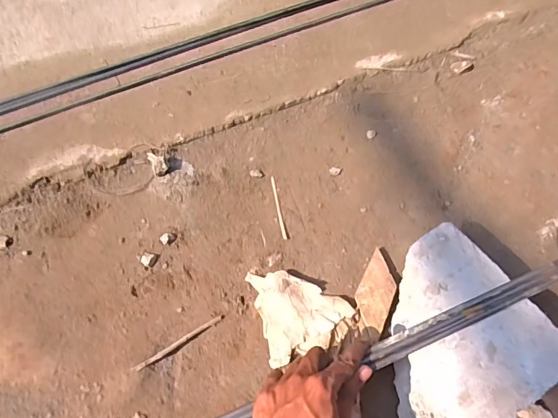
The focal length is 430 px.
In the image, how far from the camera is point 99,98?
2.333ft

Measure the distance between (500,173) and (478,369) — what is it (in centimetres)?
32.6

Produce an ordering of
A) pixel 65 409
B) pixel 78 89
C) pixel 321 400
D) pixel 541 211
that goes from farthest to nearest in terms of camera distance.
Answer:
pixel 78 89, pixel 541 211, pixel 65 409, pixel 321 400

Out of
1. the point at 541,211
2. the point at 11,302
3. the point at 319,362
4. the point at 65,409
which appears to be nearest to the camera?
the point at 319,362

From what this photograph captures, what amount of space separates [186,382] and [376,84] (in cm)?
54.5

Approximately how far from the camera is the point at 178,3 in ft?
2.717

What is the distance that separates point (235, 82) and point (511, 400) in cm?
58.7

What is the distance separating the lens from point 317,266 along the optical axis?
0.573 meters

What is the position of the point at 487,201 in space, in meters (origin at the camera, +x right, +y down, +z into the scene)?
(0.303, -0.011, 0.618)

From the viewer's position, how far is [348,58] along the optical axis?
28.85 inches

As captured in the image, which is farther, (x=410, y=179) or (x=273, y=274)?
(x=410, y=179)

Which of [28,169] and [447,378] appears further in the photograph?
[28,169]

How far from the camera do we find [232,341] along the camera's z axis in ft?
1.742

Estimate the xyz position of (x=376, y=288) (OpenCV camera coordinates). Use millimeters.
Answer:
(123, 102, 540)

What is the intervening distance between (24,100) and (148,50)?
22.7 cm

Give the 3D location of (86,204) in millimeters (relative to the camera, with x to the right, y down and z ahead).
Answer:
(-287, -6, 635)

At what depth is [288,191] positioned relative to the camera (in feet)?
2.082

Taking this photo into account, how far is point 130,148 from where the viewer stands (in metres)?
0.664

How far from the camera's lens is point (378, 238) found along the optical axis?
59.1cm

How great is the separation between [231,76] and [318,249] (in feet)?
1.129

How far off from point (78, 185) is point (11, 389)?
0.287 metres

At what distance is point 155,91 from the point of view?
71.0cm

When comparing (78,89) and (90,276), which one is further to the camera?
(78,89)
